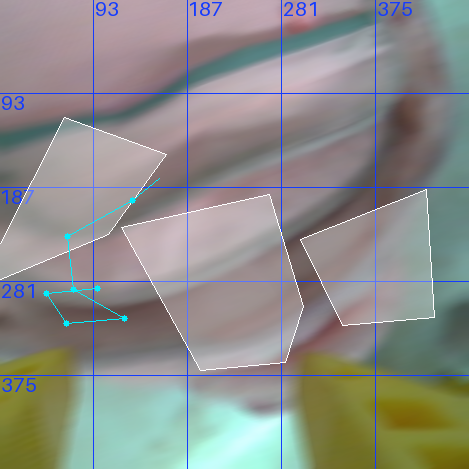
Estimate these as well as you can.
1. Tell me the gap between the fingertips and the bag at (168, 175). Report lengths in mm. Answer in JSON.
{"estimate_mm": 103}
